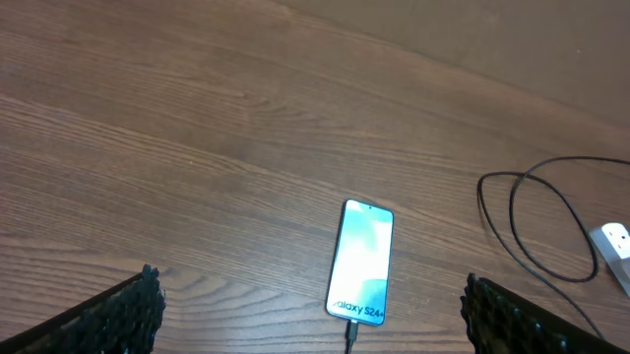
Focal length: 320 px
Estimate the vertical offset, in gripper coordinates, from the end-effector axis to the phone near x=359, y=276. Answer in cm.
Move the gripper 22.3 cm down.
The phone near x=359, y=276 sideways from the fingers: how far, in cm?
It comes to 5.7 cm right.
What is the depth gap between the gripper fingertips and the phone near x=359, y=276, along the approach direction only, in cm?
I'd say 24.2 cm.
